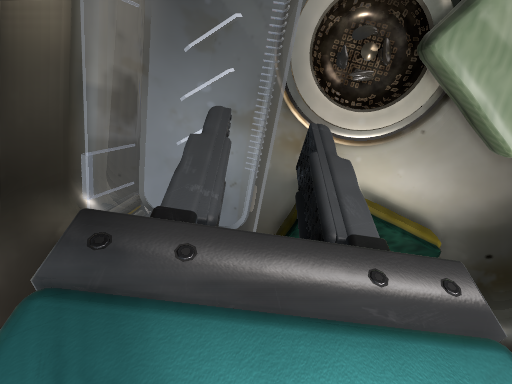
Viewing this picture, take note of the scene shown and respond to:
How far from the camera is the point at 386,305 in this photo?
61 millimetres

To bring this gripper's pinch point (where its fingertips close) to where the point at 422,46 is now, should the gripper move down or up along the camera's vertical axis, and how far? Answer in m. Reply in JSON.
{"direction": "up", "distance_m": 0.051}

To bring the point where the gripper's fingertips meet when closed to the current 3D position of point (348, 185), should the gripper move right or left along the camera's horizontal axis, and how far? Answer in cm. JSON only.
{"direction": "right", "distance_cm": 2.9}

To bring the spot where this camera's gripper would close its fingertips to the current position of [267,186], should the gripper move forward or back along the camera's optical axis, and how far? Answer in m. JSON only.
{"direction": "forward", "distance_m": 0.064}

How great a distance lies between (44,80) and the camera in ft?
0.586

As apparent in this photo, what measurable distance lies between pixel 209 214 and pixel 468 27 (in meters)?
0.155

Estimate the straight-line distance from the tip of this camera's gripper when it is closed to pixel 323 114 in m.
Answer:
0.060

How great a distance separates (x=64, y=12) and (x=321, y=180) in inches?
7.48

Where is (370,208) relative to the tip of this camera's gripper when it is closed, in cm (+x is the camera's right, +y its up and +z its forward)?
(7.0, -3.8, 3.8)

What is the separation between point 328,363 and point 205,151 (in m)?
0.079

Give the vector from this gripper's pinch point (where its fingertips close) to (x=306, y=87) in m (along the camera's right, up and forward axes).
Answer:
(0.027, 0.040, 0.035)

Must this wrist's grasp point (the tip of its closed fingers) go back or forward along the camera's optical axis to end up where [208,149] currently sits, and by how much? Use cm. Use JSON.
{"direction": "back", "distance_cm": 4.3}

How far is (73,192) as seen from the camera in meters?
0.227

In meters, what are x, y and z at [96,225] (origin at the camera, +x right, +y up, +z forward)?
(-0.035, -0.007, 0.063)

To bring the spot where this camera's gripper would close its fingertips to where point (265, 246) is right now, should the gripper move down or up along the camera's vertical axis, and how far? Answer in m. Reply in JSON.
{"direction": "down", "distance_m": 0.040}

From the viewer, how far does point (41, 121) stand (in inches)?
7.30

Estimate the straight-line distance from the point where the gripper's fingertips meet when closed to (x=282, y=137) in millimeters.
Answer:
53

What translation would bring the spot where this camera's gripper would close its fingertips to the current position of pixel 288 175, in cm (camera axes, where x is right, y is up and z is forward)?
(1.8, -1.5, 5.9)

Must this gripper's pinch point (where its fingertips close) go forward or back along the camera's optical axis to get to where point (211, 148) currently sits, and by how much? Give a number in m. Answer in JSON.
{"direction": "back", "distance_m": 0.042}

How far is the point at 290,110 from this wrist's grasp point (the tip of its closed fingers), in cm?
5.4
